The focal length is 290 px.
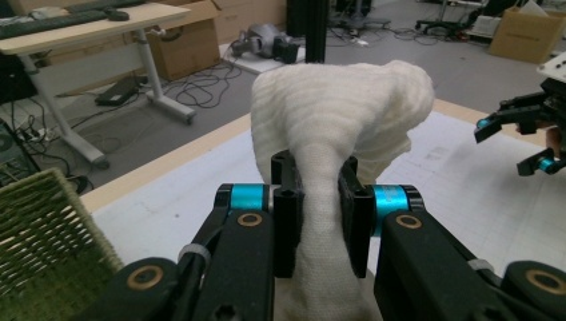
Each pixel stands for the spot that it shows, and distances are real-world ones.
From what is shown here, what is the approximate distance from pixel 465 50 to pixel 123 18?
2.931 m

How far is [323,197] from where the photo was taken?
0.089 metres

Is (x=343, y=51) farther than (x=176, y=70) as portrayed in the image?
Yes

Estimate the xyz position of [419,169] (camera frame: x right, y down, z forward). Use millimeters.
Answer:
(218, 14, 462)

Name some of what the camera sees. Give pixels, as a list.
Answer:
- cream ribbed cloth (341, 113)

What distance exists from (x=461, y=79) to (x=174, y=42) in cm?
225.3

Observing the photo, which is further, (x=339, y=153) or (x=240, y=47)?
(x=240, y=47)

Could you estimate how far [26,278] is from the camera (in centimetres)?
31.0

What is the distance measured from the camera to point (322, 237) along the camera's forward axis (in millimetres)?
85

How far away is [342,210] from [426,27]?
384.0 cm

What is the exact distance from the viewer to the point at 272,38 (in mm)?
2534

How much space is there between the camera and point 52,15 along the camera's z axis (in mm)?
1336

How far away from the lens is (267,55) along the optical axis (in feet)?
8.426

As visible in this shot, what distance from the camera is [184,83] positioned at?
7.528 ft

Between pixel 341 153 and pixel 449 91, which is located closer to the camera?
pixel 341 153

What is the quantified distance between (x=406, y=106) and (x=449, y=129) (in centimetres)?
50.5

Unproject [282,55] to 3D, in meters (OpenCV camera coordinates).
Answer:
(-0.008, -0.900, 2.490)

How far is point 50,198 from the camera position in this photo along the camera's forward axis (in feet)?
0.972
